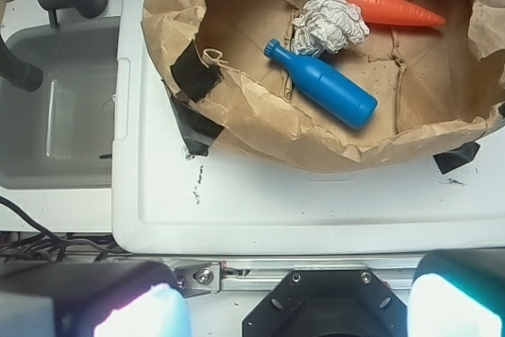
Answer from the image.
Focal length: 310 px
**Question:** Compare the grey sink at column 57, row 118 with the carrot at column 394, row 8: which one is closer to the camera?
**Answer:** the carrot

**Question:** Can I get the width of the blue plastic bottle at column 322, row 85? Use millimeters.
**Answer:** approx. 33 mm

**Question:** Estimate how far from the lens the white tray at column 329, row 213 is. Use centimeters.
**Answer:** approx. 28.6 cm

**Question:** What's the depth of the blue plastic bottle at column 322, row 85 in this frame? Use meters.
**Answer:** approx. 0.274 m

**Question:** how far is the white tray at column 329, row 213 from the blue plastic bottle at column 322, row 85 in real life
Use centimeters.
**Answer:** approx. 11.5 cm

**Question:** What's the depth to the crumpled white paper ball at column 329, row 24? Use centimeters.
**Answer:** approx. 26.0 cm

